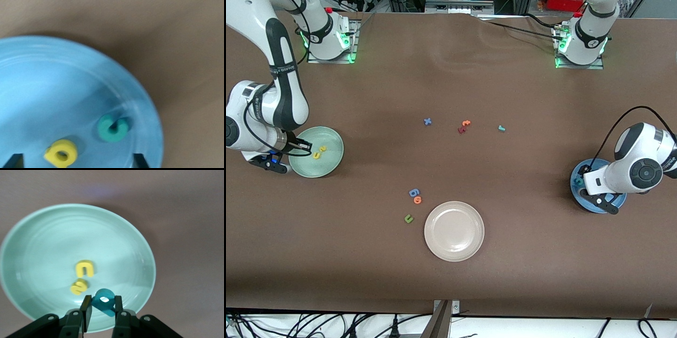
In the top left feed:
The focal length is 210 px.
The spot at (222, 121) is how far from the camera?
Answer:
Depth: 20.4 centimetres.
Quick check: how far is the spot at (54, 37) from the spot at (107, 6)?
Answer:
The distance is about 4.6 centimetres.
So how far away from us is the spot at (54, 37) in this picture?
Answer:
That's 15.8 centimetres.
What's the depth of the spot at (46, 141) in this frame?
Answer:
I'd say 18.2 centimetres.
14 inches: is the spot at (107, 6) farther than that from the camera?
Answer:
no
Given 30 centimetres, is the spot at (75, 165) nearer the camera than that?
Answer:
yes
